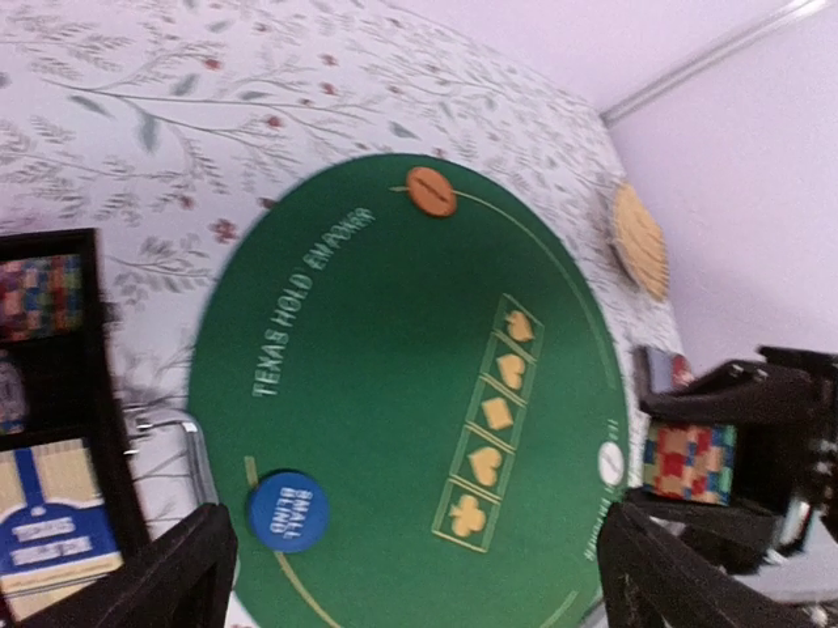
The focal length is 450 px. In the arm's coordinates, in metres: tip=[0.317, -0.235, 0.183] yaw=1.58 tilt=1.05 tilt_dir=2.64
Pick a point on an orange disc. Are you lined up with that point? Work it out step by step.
Orange disc: at (428, 189)
Going straight down, the gripper lands at: (214, 497)
Offset right in the image ≈ 0.140 m
Offset up in the image ≈ 0.261 m
Image right, in the arm's axes = (cos(yaw), sin(yaw)) = (cos(1.58), sin(1.58)) = (-0.009, 1.000)
Image up, in the arm's axes = (-sin(yaw), cos(yaw)) = (-1.000, -0.009)
Move = offset right * image right + offset up * image up = 0.140 * (-0.009, 1.000) + 0.261 * (-1.000, -0.009) = (-0.262, 0.138) m
New position = tip + move = (0.317, -0.235) + (-0.262, 0.138) = (0.055, -0.097) m
Distance to move = sqrt((-0.262)^2 + 0.138^2) = 0.296 m
Lined up (within 0.02 m)? 0.296 >= 0.02, so no
